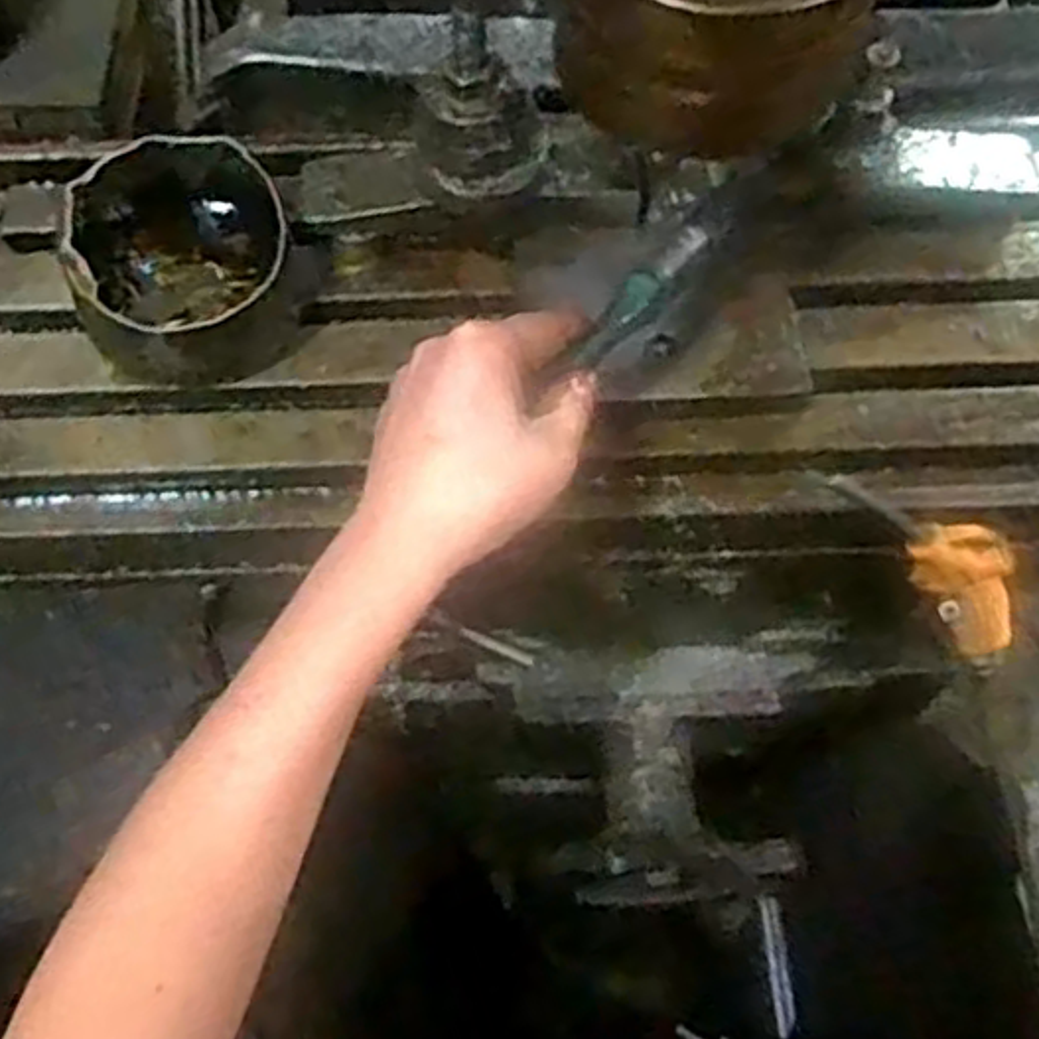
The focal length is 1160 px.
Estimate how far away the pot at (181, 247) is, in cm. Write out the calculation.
Endpoints: (57, 257), (294, 257)
Real size: about 11.5 cm
Size in the image = 294 - 57 = 237 px
Distance from the camera = focal length * real size / size in the image = 1160 * 11.5 / 237 = 56.3 cm
